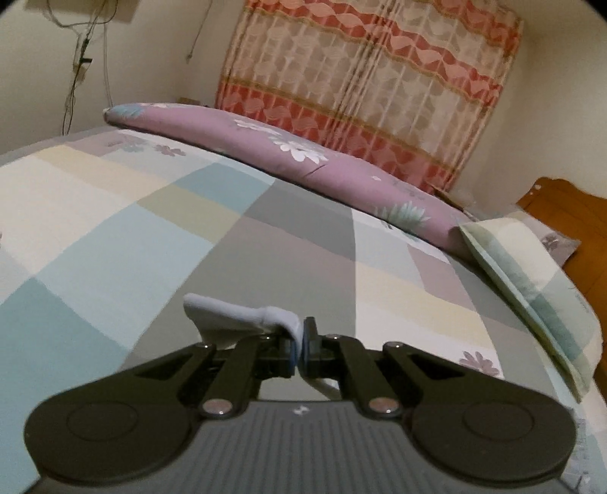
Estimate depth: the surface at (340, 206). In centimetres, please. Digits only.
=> 81.0
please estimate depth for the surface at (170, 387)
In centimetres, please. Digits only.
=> 6.5
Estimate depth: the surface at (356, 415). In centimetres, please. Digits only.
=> 5.9
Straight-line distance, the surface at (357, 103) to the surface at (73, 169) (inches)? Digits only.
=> 85.2
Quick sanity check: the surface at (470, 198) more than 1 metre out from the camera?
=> yes
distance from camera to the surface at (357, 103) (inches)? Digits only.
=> 81.0
